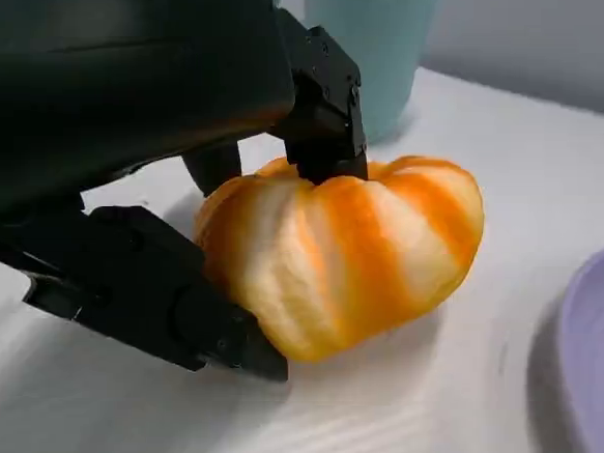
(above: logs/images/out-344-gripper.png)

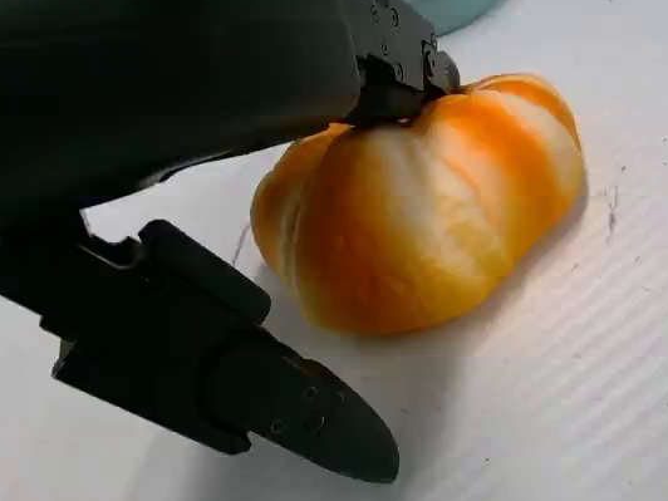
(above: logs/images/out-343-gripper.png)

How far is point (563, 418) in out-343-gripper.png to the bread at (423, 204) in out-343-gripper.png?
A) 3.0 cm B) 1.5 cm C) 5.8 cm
C) 5.8 cm
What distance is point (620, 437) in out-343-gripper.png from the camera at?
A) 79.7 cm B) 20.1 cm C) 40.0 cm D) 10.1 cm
D) 10.1 cm
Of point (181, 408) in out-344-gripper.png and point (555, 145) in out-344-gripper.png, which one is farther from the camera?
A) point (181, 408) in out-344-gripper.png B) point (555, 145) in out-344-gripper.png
B) point (555, 145) in out-344-gripper.png
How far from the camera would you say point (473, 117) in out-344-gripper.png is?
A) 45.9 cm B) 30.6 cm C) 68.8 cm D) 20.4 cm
B) 30.6 cm
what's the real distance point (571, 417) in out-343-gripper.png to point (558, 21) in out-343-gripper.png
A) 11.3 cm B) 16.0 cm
B) 16.0 cm
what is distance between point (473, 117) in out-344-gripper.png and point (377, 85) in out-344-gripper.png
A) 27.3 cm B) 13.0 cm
B) 13.0 cm
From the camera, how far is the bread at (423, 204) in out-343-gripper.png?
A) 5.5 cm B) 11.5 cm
B) 11.5 cm
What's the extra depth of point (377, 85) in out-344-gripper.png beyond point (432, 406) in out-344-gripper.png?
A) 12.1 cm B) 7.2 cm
B) 7.2 cm
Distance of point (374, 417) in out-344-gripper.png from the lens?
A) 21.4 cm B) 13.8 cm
B) 13.8 cm
